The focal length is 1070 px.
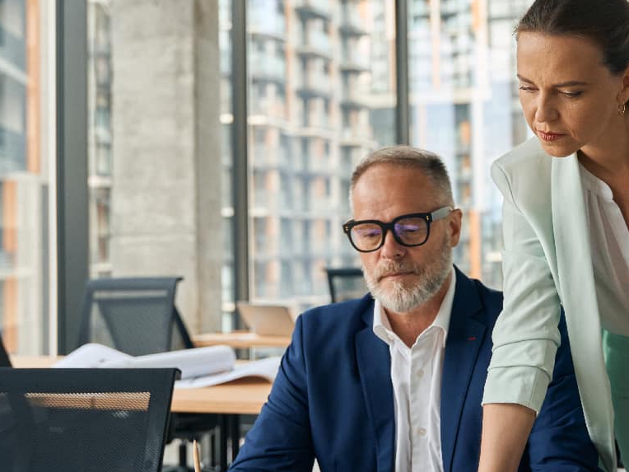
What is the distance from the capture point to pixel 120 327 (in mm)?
4631

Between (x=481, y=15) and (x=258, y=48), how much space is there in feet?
4.98

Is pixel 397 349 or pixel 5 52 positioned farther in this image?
pixel 5 52

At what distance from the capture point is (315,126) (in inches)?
278

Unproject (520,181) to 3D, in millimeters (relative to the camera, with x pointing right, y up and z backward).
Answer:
(309, 81, -1583)

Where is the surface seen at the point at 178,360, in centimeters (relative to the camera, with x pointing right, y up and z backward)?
(-41, -38, -336)

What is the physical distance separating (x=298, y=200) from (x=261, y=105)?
68cm

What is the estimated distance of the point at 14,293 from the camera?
588cm

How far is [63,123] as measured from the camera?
6.45 meters

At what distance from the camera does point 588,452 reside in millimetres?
1607

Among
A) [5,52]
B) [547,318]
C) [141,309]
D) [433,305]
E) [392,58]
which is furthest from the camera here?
[392,58]

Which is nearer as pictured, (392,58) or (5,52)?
(5,52)

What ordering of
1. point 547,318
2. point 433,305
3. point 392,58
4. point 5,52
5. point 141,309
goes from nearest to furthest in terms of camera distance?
1. point 547,318
2. point 433,305
3. point 141,309
4. point 5,52
5. point 392,58

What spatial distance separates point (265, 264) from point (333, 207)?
0.58m

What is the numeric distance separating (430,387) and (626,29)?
2.32ft

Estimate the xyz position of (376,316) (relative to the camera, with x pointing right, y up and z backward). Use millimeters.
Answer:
(109, -141, -1881)

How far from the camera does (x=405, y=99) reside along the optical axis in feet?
22.3

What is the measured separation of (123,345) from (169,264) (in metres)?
1.58

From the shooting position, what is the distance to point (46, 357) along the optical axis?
474cm

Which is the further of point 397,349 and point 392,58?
point 392,58

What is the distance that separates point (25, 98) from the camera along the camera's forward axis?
6.00m

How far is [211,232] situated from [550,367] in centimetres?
489

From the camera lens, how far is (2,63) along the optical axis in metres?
5.70
